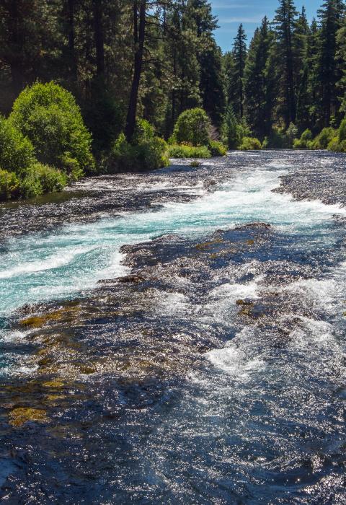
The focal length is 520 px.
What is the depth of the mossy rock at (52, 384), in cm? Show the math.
Endpoints: (42, 384), (64, 384)
Actual size: about 23.0 cm
Apparent size = 64 - 42 = 22 px
Distance from the camera = focal length * actual size / apparent size = 520 * 23.0 / 22 = 543.6 cm
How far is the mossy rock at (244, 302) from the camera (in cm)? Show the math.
Endpoints: (235, 302), (253, 303)
Actual size: about 25.8 cm
Apparent size = sqrt((253 - 235)^2 + (303 - 302)^2) = 18 px
Distance from the camera = focal length * actual size / apparent size = 520 * 25.8 / 18 = 745.3 cm
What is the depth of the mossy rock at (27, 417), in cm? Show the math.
Endpoints: (9, 419), (45, 412)
Actual size: about 35.9 cm
Apparent size = sqrt((45 - 9)^2 + (419 - 412)^2) = 37 px
Distance from the camera = focal length * actual size / apparent size = 520 * 35.9 / 37 = 504.5 cm
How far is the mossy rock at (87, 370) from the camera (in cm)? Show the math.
Endpoints: (79, 369), (95, 371)
Actual size: about 18.5 cm
Apparent size = sqrt((95 - 79)^2 + (371 - 369)^2) = 16 px
Distance from the camera = focal length * actual size / apparent size = 520 * 18.5 / 16 = 601.2 cm
